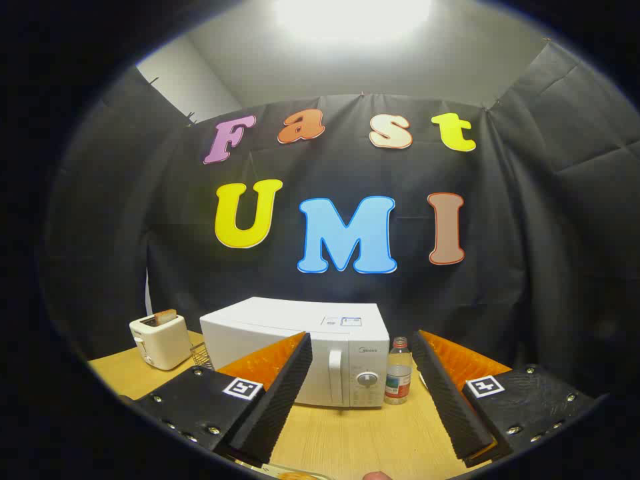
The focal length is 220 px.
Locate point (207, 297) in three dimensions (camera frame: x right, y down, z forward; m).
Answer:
(-0.493, 0.264, 0.820)

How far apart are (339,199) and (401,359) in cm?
61.7

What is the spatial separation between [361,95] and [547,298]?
4.218ft

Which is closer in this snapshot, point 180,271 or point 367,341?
point 367,341

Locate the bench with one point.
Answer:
(360,437)

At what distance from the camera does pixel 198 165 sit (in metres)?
0.961

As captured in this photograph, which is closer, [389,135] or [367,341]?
[367,341]

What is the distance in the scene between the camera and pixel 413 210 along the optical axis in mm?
709

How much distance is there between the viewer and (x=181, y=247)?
87.5 cm

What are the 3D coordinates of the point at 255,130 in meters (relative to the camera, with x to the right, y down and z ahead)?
(-0.359, -0.626, 0.946)

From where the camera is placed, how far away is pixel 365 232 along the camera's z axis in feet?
2.405

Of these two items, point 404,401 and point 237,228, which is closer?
point 404,401

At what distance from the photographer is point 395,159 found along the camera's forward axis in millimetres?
760

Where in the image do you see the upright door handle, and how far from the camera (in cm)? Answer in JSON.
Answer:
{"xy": [335, 377], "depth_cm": 31.3}

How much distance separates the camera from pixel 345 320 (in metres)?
0.424

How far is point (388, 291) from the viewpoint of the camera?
0.690 metres

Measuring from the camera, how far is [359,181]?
77.2 cm

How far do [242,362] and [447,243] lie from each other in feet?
2.452

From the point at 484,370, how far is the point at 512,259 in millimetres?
755
